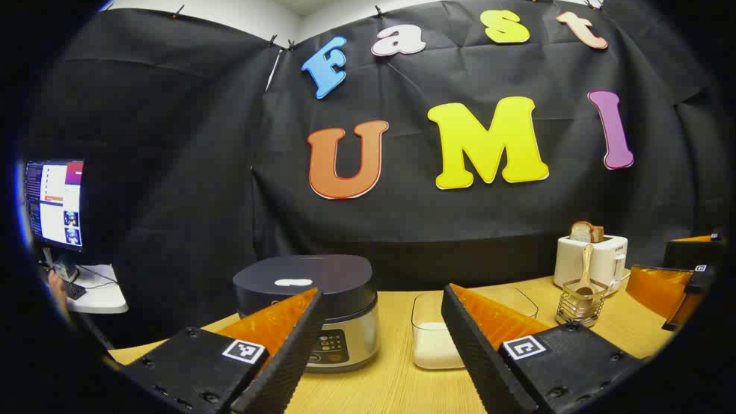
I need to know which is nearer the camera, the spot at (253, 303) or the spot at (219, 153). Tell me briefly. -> The spot at (253, 303), I think.
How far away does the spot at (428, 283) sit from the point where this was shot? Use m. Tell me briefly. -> It's 0.642 metres away.
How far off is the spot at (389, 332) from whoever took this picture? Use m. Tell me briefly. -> The camera is 0.412 metres from the spot at (389, 332).
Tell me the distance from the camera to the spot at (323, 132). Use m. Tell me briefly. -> 0.755 metres or so.
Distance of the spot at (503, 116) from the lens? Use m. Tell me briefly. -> 0.508 metres, roughly.
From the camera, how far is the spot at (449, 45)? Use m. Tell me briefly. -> Its depth is about 0.582 metres.
